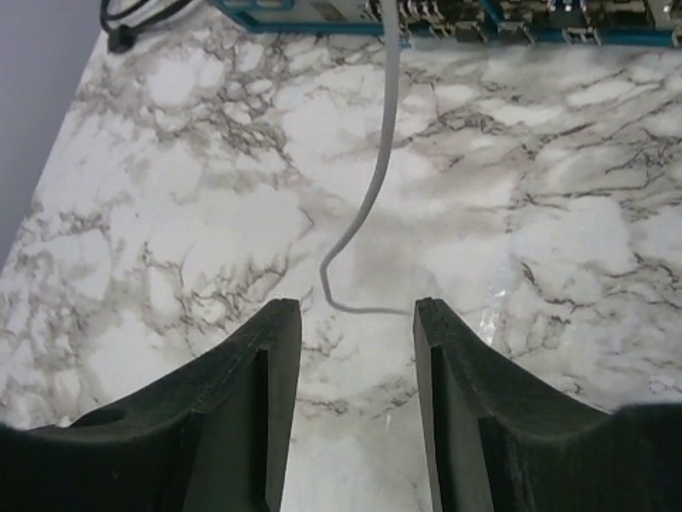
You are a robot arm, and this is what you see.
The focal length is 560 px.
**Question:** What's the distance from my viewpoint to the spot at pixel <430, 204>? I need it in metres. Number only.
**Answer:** 0.243

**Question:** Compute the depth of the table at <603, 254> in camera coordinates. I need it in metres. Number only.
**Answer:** 0.187

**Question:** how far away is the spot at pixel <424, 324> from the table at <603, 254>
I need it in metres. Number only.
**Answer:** 0.098

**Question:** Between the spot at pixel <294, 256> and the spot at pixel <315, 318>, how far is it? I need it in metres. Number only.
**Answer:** 0.039

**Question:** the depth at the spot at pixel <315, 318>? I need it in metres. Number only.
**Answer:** 0.267

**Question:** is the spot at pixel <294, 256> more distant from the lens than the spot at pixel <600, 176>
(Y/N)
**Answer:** Y

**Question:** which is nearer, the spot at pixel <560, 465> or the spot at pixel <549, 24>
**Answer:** spot at pixel <560, 465>

